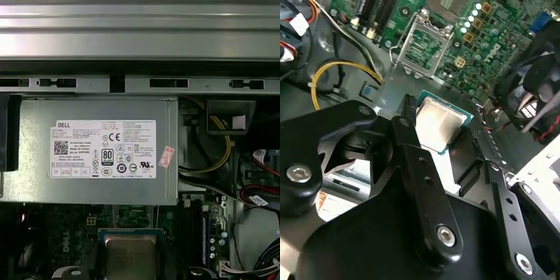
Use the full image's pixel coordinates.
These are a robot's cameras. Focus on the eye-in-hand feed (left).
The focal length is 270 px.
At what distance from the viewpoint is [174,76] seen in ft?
0.63

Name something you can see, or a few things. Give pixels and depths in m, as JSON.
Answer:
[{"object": "grey power supply box", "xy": [89, 150], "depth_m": 0.194}, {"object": "cpu", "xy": [131, 262], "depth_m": 0.150}]

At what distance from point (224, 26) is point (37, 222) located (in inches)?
13.61

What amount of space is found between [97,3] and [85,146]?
257 mm

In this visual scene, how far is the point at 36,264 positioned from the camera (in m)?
0.26

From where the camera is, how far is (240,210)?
34.9 cm

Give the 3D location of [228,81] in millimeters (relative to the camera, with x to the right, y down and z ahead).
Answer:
(62, -41, 195)

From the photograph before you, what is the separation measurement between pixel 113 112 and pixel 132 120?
0.050 feet

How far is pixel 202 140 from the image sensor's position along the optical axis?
1.167ft

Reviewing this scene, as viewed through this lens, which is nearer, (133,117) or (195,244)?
(133,117)

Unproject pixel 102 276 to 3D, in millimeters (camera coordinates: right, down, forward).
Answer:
(-21, 77, 147)

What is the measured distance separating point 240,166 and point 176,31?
0.20 metres

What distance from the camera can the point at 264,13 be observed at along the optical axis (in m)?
0.38

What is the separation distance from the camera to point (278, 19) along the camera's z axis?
380 mm

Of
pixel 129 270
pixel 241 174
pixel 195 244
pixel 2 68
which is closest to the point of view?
pixel 129 270

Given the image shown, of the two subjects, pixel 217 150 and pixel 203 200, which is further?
pixel 217 150

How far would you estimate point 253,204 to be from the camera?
320 millimetres

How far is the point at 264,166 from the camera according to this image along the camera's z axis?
0.28 m
